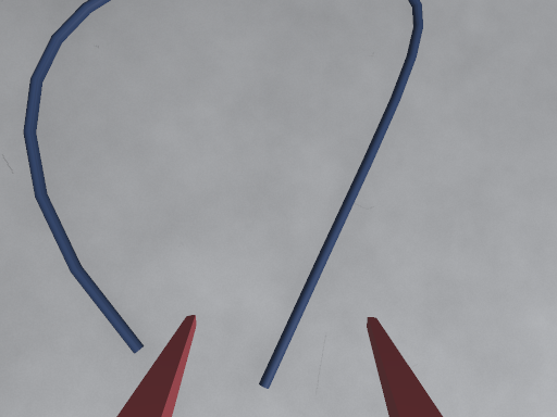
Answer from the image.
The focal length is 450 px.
[request] How far into the scene is the spot at pixel x=251, y=86, counting from the camera?
(A) 1.438 m (B) 0.262 m (C) 0.815 m (D) 0.462 m
[reply] (B) 0.262 m
[request] How far into the scene is the spot at pixel x=292, y=373, counting from the camera?
(A) 0.694 m (B) 0.414 m (C) 0.247 m
[reply] (C) 0.247 m
[request] How far into the scene is the spot at pixel x=383, y=103, counting from the camera?
(A) 0.164 m (B) 0.273 m (C) 0.098 m
[reply] (B) 0.273 m
[request] How far into the scene is the spot at pixel x=366, y=198, counting from the camera?
(A) 0.574 m (B) 0.265 m
[reply] (B) 0.265 m
[request] How far into the scene is the spot at pixel x=140, y=187, counting from the camera?
(A) 0.246 m (B) 0.128 m (C) 0.034 m (D) 0.066 m
[reply] (A) 0.246 m
